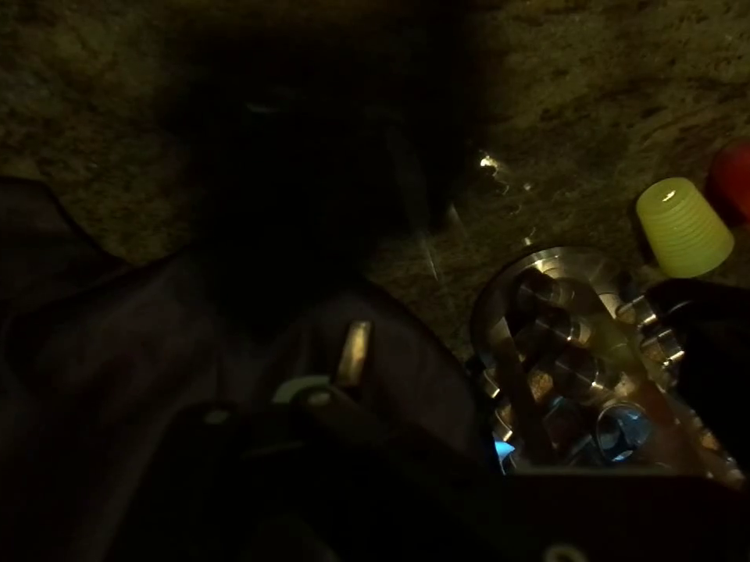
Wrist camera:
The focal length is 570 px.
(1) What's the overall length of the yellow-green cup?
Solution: Roughly 103 mm
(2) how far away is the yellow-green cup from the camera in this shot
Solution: Roughly 567 mm
